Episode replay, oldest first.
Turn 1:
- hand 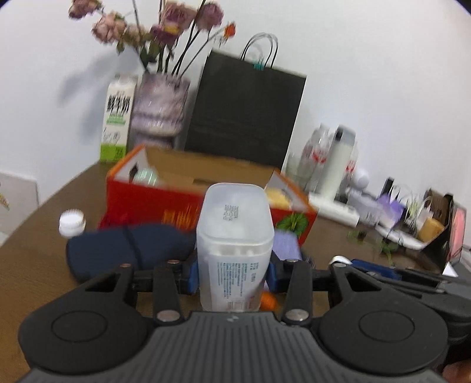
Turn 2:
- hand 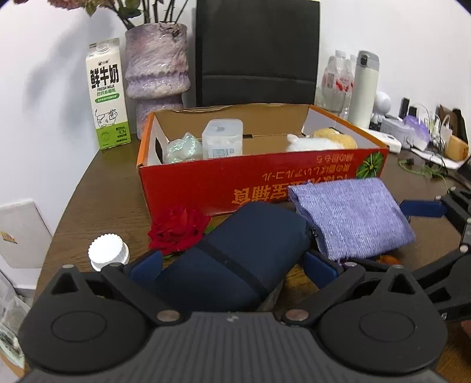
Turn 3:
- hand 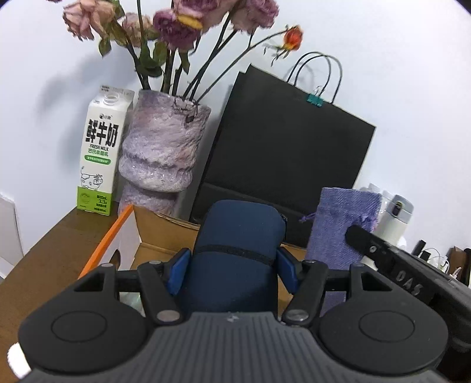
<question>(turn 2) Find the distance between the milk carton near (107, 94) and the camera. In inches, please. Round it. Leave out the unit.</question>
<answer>14</answer>
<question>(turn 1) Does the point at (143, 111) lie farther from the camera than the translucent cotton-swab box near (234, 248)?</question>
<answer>yes</answer>
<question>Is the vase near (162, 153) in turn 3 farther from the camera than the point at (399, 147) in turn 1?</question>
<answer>no</answer>
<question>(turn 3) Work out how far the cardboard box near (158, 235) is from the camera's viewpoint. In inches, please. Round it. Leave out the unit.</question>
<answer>13</answer>
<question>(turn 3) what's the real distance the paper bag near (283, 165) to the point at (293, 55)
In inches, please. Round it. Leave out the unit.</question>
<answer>10</answer>
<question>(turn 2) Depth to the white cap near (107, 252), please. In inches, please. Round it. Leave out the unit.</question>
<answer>7</answer>
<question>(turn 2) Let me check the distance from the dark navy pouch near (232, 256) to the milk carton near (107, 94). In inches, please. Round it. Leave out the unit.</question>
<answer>16</answer>
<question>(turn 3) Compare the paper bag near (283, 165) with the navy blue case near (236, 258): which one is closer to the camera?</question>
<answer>navy blue case</answer>
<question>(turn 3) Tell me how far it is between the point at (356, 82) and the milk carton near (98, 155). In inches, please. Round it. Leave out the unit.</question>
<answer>22</answer>
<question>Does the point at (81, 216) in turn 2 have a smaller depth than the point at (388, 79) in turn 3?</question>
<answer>yes</answer>
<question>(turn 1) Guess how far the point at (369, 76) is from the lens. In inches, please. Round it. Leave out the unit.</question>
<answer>23</answer>
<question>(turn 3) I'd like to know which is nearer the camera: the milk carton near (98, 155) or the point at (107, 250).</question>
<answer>point at (107, 250)</answer>
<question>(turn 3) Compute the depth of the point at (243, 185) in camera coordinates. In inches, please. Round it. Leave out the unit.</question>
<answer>14</answer>
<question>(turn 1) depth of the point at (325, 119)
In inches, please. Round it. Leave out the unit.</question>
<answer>26</answer>
